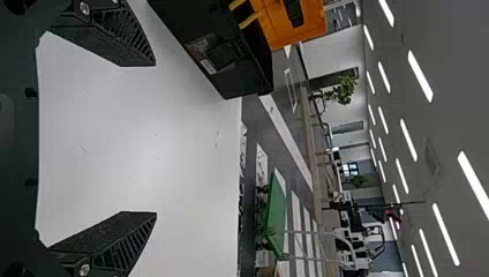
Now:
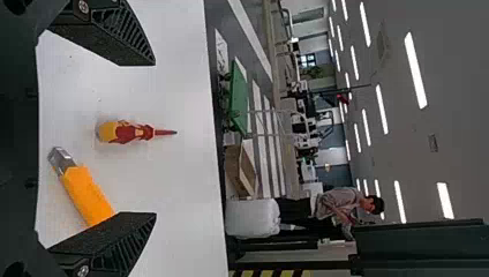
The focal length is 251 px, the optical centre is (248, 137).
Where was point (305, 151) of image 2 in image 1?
[351, 273]
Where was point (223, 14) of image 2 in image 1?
[265, 129]
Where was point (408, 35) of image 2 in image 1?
[462, 154]
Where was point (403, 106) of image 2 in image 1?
[473, 233]
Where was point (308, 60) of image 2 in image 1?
[350, 169]
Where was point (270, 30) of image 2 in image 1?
[310, 141]
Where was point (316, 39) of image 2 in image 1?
[357, 149]
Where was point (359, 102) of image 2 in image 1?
[414, 220]
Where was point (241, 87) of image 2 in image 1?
[279, 200]
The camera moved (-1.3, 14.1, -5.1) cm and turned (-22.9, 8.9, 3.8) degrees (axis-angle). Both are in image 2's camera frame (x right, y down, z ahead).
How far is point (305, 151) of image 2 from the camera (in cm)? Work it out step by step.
In image 1: (351, 273)
Lens distortion: small
Without the rotation = (351, 273) rotated by (22.9, -8.9, -3.8) degrees = (303, 153)
Parallax in x = 303 - 305 = -2 px, too small to triangulate
Depth by eye: about 993.3 cm
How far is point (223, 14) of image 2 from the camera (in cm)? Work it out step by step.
In image 1: (265, 129)
Lens distortion: small
Without the rotation = (265, 129) rotated by (22.9, -8.9, -3.8) degrees = (221, 21)
Parallax in y = 21 - 14 = 7 px, too small to triangulate
Depth by eye: about 345.1 cm
